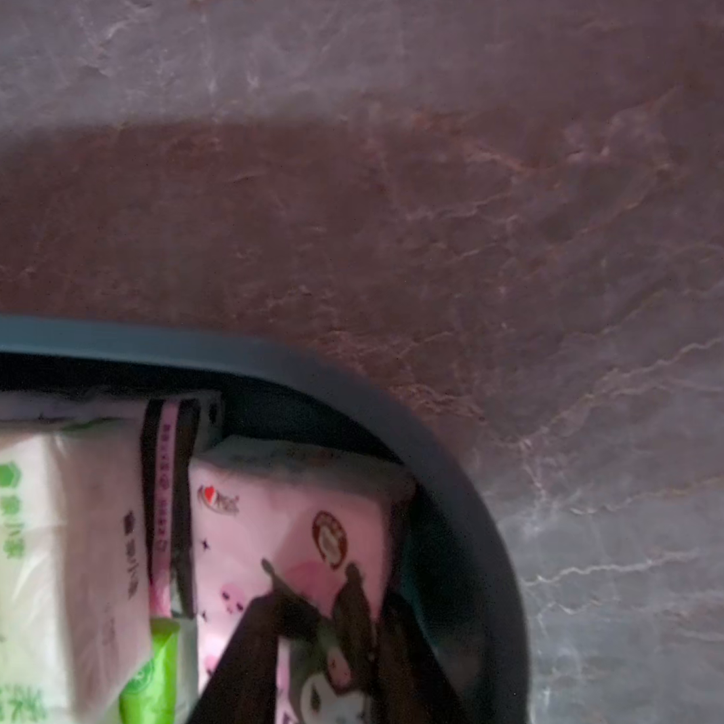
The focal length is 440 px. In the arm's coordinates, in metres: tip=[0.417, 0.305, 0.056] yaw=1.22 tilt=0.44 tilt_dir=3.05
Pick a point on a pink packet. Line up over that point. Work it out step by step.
Pink packet: at (296, 517)
Spot straight below the gripper: (321, 622)
Error right in the picture ≈ -0.004 m
Error up in the picture ≈ 0.025 m
Picture right, in the arm's axes = (cos(yaw), sin(yaw)) = (cos(1.22), sin(1.22)) = (0.344, 0.939)
Picture up, in the arm's axes = (-sin(yaw), cos(yaw)) = (-0.939, 0.344)
Move = error right × picture right + error up × picture up = -0.004 × (0.344, 0.939) + 0.025 × (-0.939, 0.344) = (-0.025, 0.005) m
Goal = tip + move = (0.417, 0.305) + (-0.025, 0.005) = (0.392, 0.310) m
Distance to move = √((-0.025)² + 0.005²) = 0.025 m
Lined up already (within 0.02 m)? 0.025 ≥ 0.02, so no
